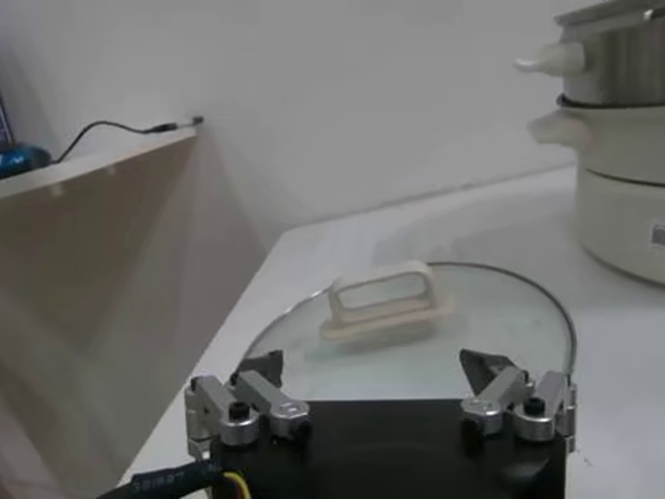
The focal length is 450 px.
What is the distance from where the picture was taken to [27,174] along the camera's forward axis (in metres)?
0.483

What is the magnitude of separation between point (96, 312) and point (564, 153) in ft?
2.993

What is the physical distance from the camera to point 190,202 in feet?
2.618

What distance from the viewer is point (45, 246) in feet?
2.855

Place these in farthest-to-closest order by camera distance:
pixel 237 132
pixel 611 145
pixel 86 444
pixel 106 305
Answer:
pixel 86 444 > pixel 106 305 > pixel 237 132 > pixel 611 145

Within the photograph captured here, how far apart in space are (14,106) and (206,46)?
0.373m

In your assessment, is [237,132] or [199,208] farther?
[199,208]

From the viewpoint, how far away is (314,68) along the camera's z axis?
690mm

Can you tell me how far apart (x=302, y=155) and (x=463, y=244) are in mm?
332

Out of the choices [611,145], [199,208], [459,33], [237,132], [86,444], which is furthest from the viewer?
[86,444]

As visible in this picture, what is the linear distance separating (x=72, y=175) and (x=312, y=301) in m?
0.288

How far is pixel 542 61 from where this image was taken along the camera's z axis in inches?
14.02

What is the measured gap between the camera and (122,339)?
928mm

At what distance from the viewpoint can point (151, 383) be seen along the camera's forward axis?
3.156 ft

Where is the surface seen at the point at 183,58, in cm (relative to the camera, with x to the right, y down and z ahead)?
(-23.5, -30.1, 71.3)

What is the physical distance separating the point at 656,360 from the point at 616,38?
0.725ft

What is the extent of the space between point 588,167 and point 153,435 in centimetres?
42.5

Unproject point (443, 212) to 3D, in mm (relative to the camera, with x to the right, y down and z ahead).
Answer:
(165, -55, 655)

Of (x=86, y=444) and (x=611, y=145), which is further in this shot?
(x=86, y=444)

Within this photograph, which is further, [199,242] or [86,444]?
[86,444]

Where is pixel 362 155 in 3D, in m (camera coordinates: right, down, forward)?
(0.049, -0.153, 0.728)

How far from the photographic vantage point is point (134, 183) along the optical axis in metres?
0.799

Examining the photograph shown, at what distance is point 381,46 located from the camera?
0.665 m
